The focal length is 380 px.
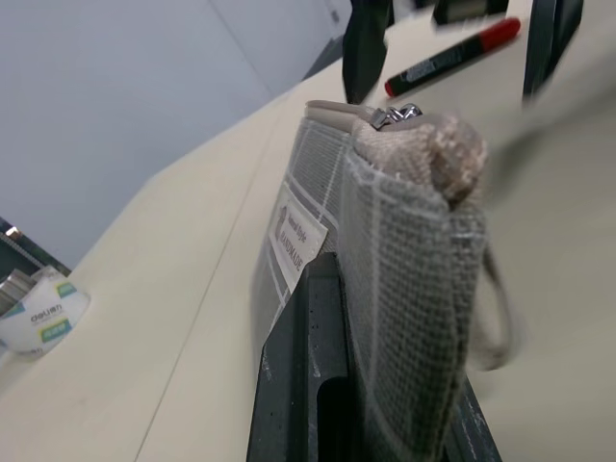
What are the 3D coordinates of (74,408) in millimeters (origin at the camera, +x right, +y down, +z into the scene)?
(-173, 130, 278)

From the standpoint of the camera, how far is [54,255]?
0.778 metres

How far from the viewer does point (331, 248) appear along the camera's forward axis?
0.109 metres

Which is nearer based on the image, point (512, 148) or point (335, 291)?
point (335, 291)

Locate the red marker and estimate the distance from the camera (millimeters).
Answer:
(452, 58), 328 millimeters

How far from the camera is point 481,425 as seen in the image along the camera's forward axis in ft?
0.201

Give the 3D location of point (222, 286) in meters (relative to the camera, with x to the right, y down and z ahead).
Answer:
(-0.065, 0.040, 0.288)

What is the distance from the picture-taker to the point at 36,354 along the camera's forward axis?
393 mm

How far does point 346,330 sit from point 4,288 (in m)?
0.456

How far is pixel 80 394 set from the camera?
0.947 ft

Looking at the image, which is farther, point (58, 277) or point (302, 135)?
point (58, 277)

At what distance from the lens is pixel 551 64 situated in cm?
13.9

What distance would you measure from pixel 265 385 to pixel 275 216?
119 mm

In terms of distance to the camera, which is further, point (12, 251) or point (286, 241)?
point (12, 251)

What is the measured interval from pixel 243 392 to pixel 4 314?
0.337 metres

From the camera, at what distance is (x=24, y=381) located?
371 millimetres

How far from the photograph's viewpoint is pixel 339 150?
0.122 metres

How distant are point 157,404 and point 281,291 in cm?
14.2
